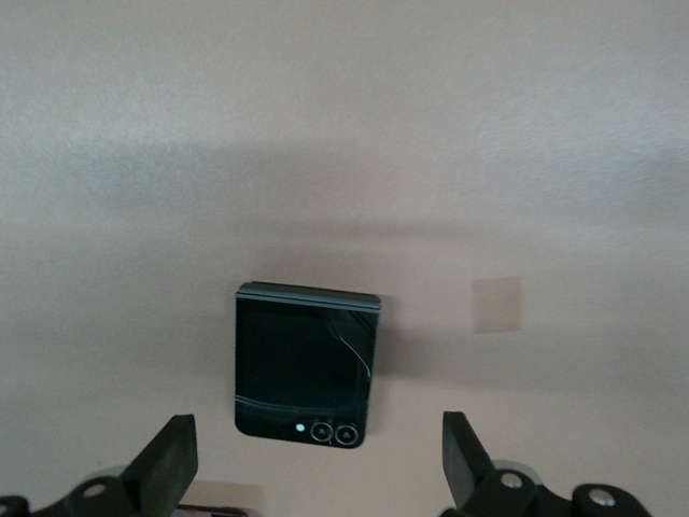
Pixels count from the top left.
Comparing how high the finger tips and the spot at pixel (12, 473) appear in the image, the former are higher.
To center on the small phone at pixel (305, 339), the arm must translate left.
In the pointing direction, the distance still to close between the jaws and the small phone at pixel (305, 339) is 0.046 meters.
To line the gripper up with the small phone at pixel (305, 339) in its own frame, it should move 0.011 meters left and 0.020 meters up.
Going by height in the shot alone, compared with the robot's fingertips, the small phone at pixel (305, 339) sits higher.
